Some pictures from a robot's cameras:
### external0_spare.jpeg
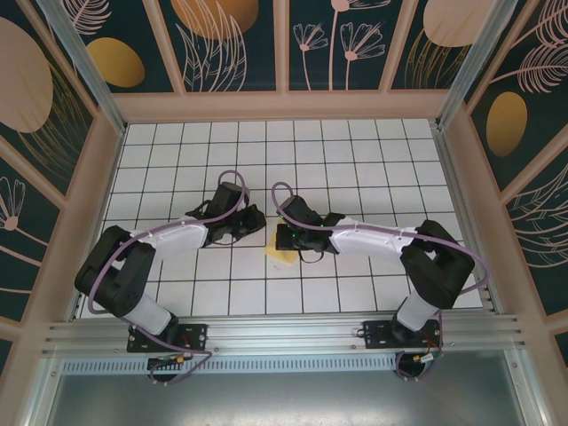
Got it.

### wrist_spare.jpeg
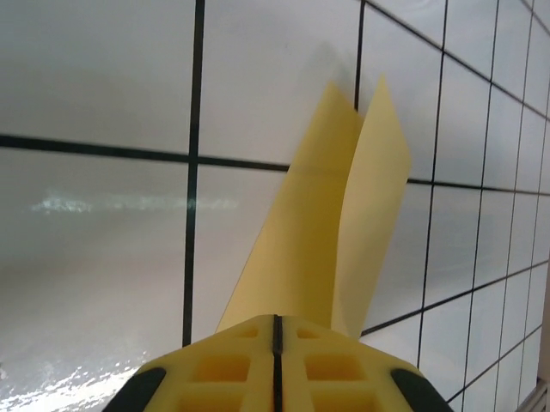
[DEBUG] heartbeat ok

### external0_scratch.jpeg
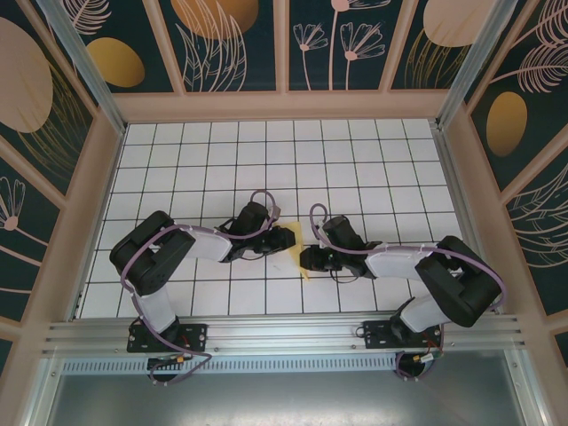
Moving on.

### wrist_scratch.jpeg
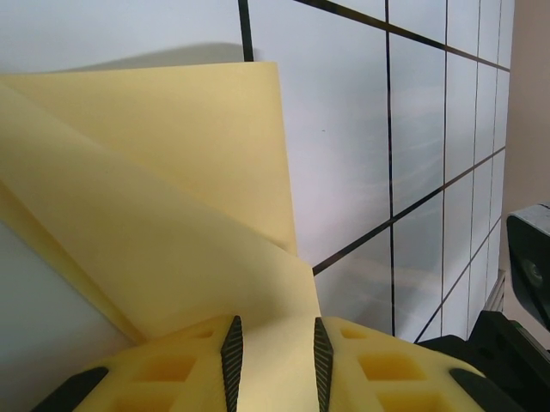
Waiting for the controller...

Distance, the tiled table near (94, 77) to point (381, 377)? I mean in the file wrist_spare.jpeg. My estimate is 118 mm.
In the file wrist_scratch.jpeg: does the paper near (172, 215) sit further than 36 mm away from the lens yep
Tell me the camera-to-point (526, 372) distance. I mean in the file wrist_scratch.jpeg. Looks like 125 mm.
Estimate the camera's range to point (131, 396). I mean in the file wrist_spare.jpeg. I'd estimate 56 mm.
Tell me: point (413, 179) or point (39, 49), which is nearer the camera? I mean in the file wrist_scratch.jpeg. point (39, 49)
